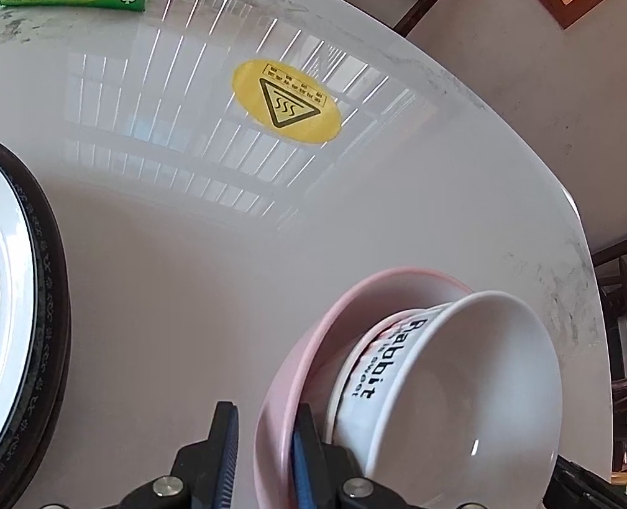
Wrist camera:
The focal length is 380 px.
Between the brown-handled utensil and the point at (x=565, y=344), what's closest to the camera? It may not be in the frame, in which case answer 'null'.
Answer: null
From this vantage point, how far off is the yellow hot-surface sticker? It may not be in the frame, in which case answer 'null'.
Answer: About 11.5 inches from the camera.
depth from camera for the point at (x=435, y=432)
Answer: I'd estimate 6.1 inches.
